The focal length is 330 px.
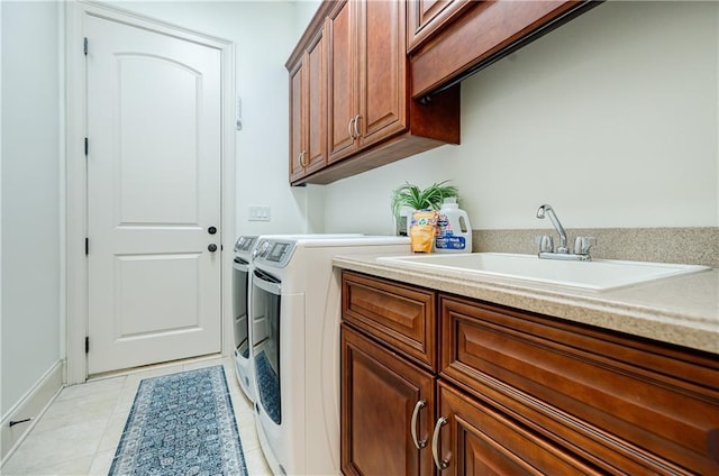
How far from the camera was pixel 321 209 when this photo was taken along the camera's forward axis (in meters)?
2.79

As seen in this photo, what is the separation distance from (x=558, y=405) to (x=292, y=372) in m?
0.80

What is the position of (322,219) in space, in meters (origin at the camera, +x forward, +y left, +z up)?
(2.81, 0.31, 0.16)

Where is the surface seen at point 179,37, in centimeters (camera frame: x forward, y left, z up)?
(234, 128, 142)

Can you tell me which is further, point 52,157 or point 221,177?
point 221,177

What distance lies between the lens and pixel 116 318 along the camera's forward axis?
7.11 ft

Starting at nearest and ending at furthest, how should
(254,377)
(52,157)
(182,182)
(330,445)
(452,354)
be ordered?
(452,354)
(330,445)
(254,377)
(52,157)
(182,182)

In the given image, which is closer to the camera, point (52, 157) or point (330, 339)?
point (330, 339)

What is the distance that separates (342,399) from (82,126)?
7.52 ft

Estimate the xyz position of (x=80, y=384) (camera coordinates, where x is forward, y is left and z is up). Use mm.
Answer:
(2004, 1699, -892)

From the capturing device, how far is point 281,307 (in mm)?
1122

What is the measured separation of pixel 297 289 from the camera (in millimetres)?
1090

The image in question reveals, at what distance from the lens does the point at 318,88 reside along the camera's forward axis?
77.2 inches

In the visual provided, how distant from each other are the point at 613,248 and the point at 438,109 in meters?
0.79

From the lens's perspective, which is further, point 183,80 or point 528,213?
point 183,80

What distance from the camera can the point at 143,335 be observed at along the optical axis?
7.33 ft

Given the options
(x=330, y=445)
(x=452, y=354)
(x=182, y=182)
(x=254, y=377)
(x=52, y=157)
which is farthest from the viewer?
(x=182, y=182)

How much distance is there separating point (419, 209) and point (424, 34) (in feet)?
2.12

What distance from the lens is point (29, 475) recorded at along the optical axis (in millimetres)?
1239

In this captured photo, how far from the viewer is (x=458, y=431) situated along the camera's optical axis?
2.17 feet

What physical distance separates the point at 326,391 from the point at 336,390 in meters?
0.04

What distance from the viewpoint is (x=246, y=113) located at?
252cm

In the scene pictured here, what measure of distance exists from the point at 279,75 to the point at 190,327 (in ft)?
6.68
